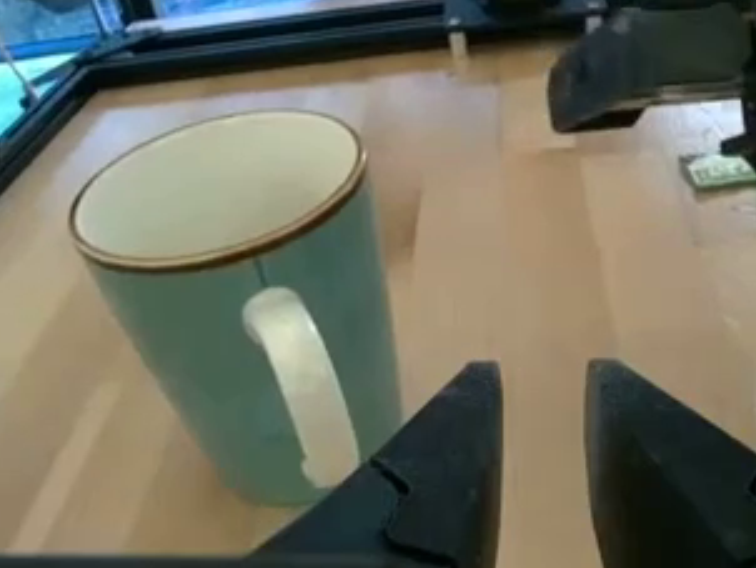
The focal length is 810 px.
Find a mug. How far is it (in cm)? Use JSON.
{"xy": [234, 296], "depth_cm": 22.9}
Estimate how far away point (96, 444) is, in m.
0.34
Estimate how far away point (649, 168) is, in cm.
46.1
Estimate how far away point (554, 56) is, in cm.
61.6
